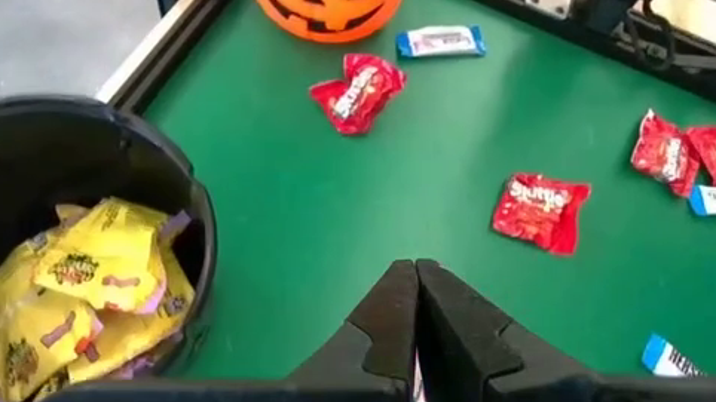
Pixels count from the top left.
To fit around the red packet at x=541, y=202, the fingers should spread 6.9 centimeters.
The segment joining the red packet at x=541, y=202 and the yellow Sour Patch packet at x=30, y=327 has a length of 38.3 centimeters.
